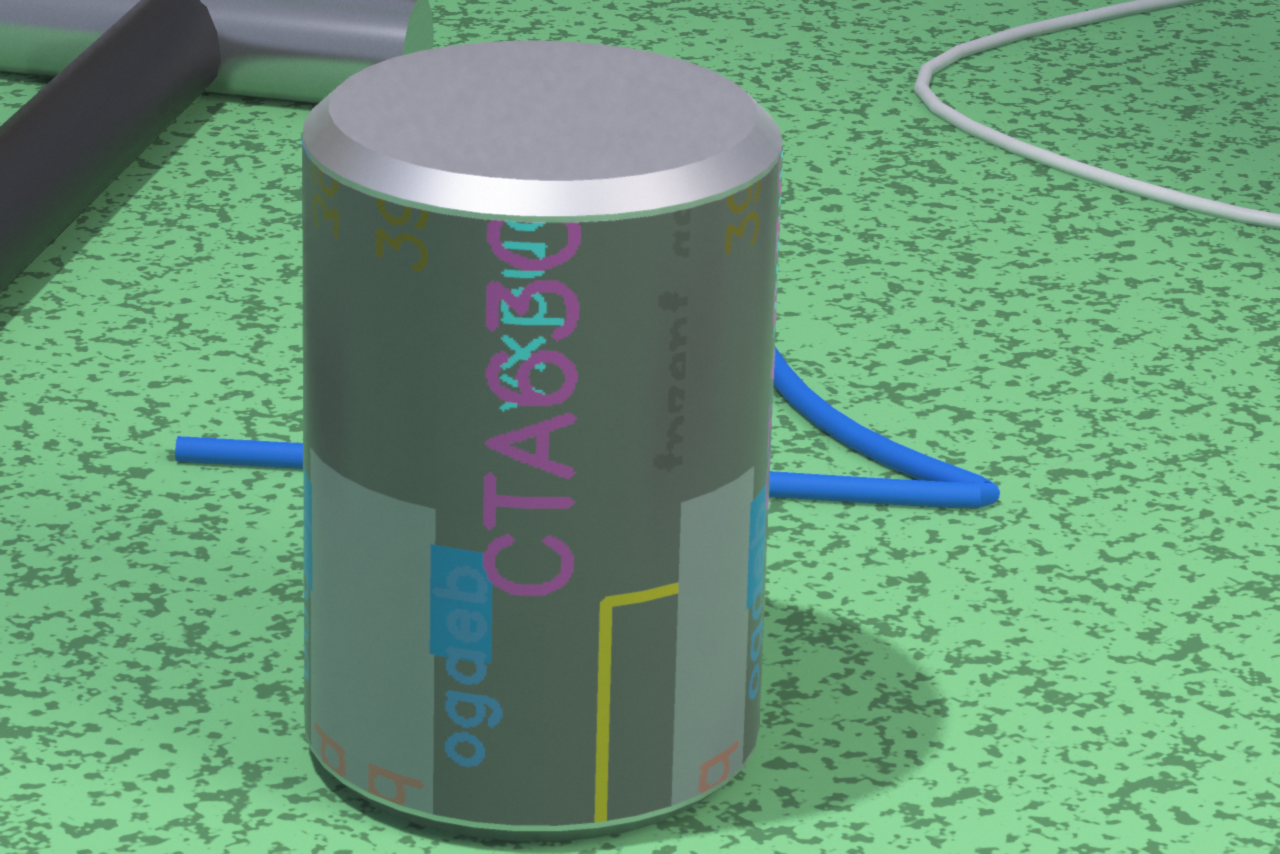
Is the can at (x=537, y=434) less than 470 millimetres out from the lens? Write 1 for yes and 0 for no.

0

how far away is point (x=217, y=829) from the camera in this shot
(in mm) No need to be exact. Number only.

701

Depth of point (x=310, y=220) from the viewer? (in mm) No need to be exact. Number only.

681

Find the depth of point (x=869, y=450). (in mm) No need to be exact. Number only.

839

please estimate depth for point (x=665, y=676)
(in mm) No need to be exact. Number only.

691

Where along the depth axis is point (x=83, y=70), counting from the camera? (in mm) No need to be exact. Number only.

960

